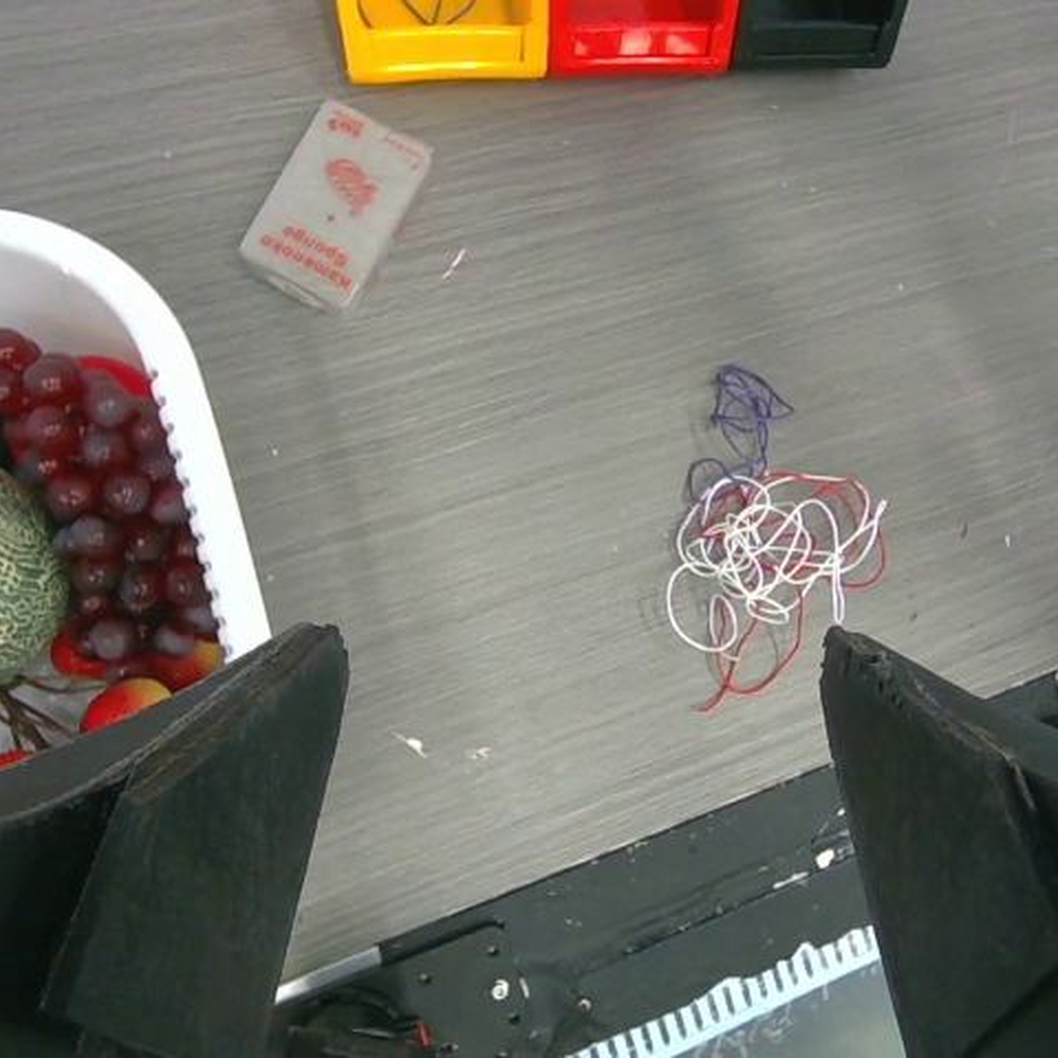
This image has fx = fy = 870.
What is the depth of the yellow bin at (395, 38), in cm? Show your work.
Physical size: about 11.9 cm
Edges: (344, 41), (547, 41)
Size in pixels = 547 - 344 = 203 px
Distance from the camera = focal length * physical size / size in pixels = 870 * 11.9 / 203 = 51.0 cm
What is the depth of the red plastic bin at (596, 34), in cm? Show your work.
Physical size: about 11.7 cm
Edges: (552, 37), (732, 37)
Size in pixels = 732 - 552 = 180 px
Distance from the camera = focal length * physical size / size in pixels = 870 * 11.7 / 180 = 56.5 cm
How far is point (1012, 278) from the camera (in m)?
0.631
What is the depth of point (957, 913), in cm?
9.4
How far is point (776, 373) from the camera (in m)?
0.579
